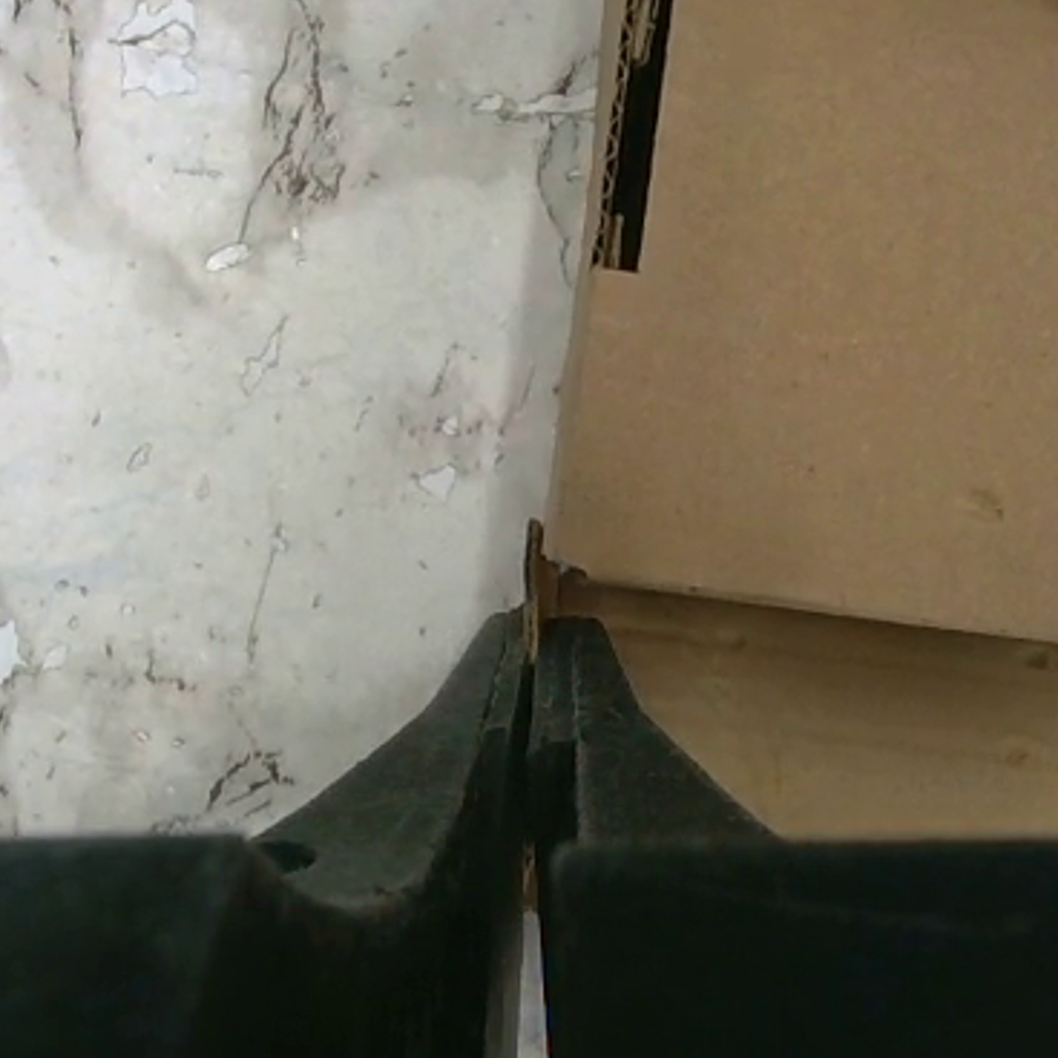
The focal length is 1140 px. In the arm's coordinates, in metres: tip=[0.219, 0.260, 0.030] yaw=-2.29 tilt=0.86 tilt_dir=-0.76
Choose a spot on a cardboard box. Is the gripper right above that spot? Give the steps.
Cardboard box: pixel (1004, 326)
Spot straight below the gripper: (537, 617)
Gap right in the image ~ 0.047 m
Gap up in the image ~ 0.036 m
Image right, in the arm's axes = (cos(yaw), sin(yaw)) = (cos(-2.29), sin(-2.29)) = (-0.659, -0.752)
Image up, in the arm's axes = (-sin(yaw), cos(yaw)) = (0.752, -0.659)
Move = gap right * image right + gap up * image up = 0.047 * (-0.659, -0.752) + 0.036 * (0.752, -0.659) = (-0.004, -0.059) m
New position = tip + move = (0.219, 0.260) + (-0.004, -0.059) = (0.215, 0.201) m
Length of the move = sqrt((-0.004)**2 + (-0.059)**2) = 0.059 m
Lined up (within 0.02 m)? 0.059 >= 0.02, so no
